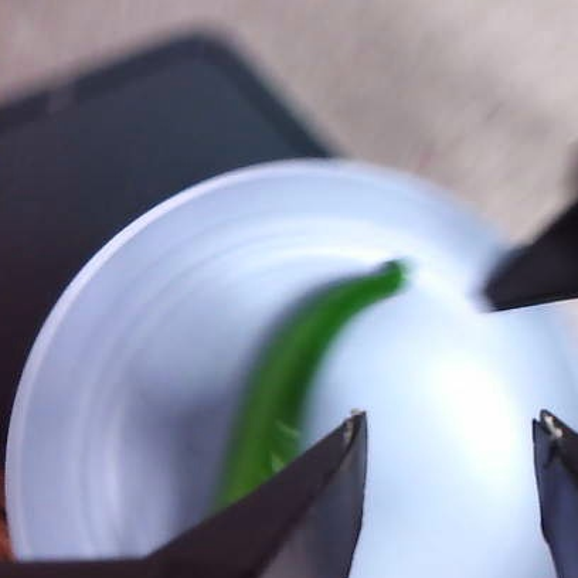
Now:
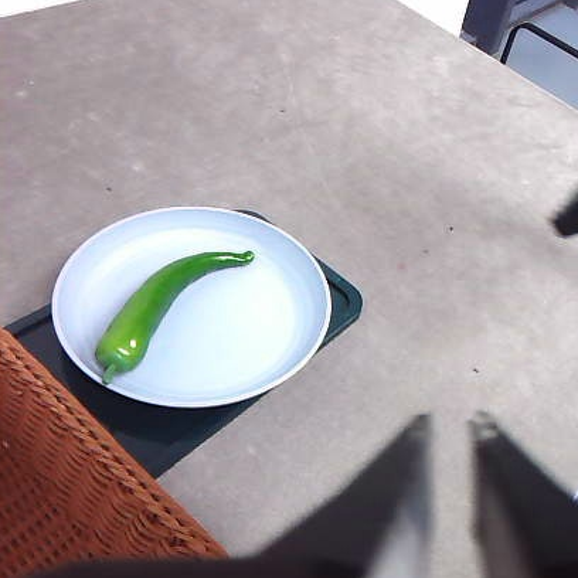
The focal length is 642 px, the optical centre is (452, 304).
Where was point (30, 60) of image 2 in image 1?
out of view
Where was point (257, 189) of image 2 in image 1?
[229, 6]
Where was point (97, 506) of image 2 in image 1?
out of view
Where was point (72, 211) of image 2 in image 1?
out of view
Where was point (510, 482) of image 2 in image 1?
on the gripper
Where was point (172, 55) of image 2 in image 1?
out of view
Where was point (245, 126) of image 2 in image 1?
out of view
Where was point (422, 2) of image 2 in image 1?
out of view
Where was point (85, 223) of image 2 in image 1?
out of view
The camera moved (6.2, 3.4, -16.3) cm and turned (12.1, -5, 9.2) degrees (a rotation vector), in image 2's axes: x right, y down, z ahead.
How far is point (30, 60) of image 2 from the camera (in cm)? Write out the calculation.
Match in image 1: out of view, so can't triangulate
Depth by eye ≈ 66.7 cm
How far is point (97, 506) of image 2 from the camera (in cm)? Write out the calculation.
Match in image 1: out of view, so can't triangulate
Depth by eye ≈ 38.0 cm
